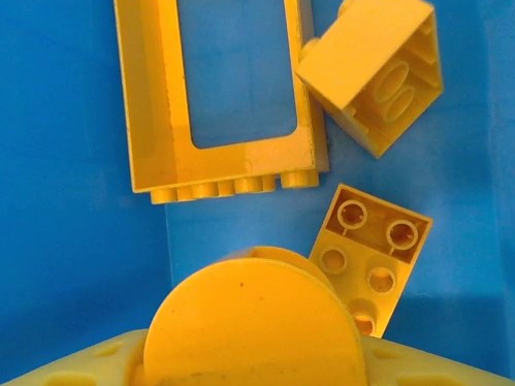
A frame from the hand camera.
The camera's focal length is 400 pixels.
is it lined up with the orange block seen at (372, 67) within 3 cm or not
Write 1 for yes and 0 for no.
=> 0
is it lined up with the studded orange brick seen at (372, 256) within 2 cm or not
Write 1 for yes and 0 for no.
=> 0
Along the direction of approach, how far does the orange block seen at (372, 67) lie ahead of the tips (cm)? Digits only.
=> 3.4
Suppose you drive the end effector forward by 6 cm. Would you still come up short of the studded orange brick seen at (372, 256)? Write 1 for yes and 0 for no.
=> 0
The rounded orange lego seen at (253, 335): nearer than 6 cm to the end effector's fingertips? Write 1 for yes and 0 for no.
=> 1
